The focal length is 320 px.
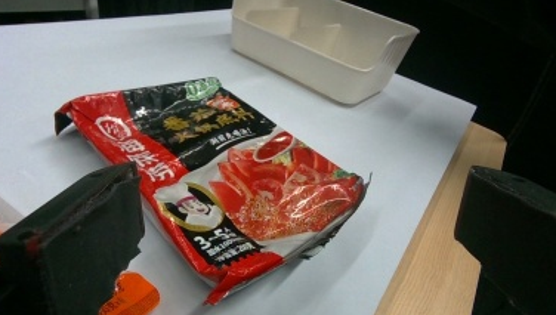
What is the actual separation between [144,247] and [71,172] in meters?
0.085

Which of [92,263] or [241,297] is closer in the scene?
[92,263]

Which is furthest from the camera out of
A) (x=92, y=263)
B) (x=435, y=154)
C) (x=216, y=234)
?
(x=435, y=154)

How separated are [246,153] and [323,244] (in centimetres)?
9.8

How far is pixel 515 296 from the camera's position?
71 mm

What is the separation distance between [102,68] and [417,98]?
1.416 feet

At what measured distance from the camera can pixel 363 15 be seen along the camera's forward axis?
46.8 centimetres

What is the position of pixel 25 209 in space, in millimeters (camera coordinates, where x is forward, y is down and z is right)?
(186, 31, -151)

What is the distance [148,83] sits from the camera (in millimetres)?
344

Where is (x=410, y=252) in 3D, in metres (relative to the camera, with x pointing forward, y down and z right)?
(0.259, 0.076, 0.106)

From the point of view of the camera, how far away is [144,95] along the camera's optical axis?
0.268m

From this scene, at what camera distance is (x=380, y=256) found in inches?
8.81

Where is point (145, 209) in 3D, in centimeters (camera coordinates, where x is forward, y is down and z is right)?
(18.4, 3.0, -7.7)

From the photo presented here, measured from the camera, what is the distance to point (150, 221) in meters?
0.200

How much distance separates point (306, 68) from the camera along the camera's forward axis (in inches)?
16.01

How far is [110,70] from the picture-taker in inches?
13.74

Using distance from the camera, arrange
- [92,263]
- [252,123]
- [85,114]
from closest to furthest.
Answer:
1. [92,263]
2. [85,114]
3. [252,123]

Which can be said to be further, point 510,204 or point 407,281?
point 407,281

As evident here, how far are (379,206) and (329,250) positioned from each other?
7.3cm

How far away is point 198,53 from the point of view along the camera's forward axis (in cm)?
44.1

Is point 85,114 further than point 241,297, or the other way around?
point 85,114

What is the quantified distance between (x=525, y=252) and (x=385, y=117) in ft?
1.175

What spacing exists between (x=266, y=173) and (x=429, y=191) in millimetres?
169
